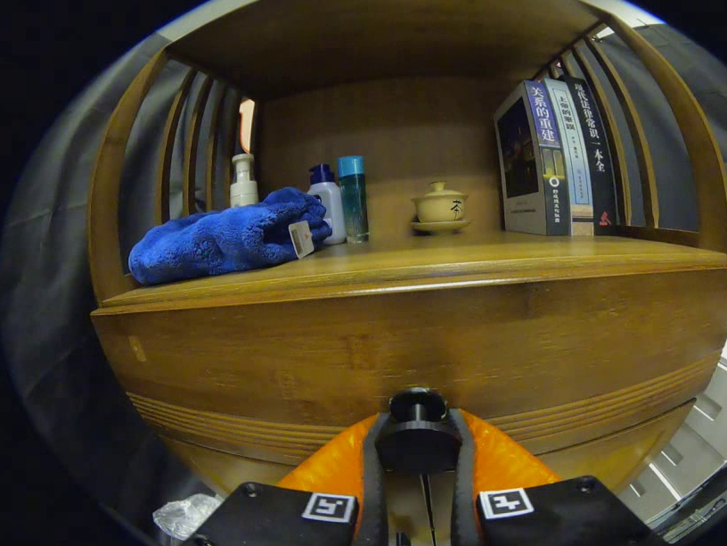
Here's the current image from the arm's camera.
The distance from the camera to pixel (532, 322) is 12 centimetres.
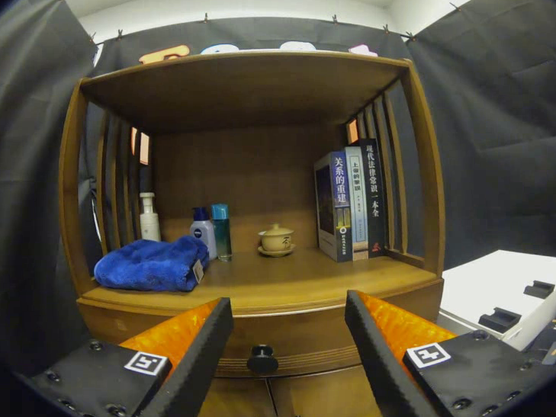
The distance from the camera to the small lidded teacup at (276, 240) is 56 centimetres.
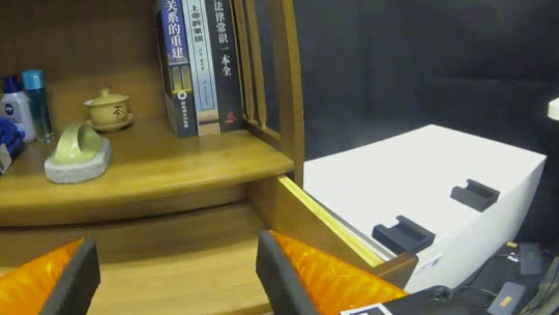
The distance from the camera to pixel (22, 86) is 46 centimetres.
